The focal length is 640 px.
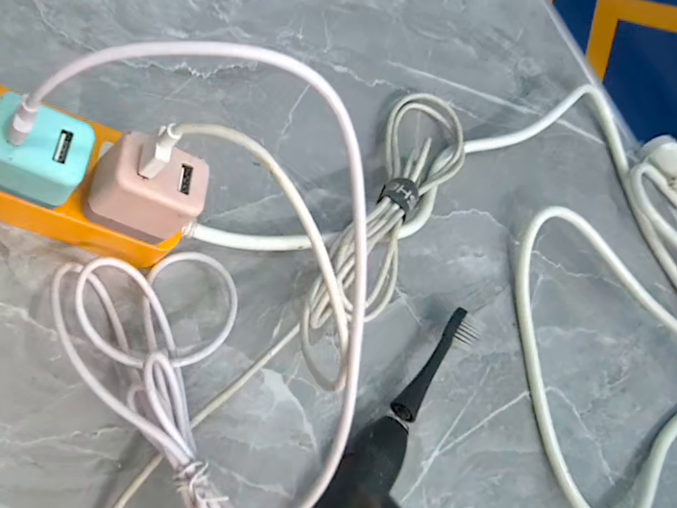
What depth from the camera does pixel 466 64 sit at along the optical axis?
1.656 ft

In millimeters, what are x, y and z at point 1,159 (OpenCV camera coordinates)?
(-126, -32, 219)

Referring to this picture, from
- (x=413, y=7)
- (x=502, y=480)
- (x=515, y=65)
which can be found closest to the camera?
(x=502, y=480)

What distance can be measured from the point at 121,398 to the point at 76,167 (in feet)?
0.37

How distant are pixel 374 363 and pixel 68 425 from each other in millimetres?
173

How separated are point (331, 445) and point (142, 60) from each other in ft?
0.71

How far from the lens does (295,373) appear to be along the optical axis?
1.167 feet

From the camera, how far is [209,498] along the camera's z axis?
290 mm

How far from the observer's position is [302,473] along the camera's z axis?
13.58 inches

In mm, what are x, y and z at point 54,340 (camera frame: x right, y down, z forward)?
(-132, 39, 285)

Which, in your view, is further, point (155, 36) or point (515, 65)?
point (515, 65)

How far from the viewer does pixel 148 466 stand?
296mm

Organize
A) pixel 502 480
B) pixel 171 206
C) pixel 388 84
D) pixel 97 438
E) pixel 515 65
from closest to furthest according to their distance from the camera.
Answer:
pixel 171 206 < pixel 97 438 < pixel 502 480 < pixel 388 84 < pixel 515 65

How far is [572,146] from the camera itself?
0.54m

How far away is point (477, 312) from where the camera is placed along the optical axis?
0.44 m

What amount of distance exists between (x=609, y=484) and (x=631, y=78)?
0.35 meters

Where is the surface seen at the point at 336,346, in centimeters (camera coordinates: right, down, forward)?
(-0.6, 4.5, 37.6)

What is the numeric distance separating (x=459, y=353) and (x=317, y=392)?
0.336ft

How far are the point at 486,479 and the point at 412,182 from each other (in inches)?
6.21

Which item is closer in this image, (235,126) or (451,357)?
(235,126)

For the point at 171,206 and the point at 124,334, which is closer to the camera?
the point at 171,206

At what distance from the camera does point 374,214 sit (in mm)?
377

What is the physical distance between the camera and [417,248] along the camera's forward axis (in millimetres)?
429
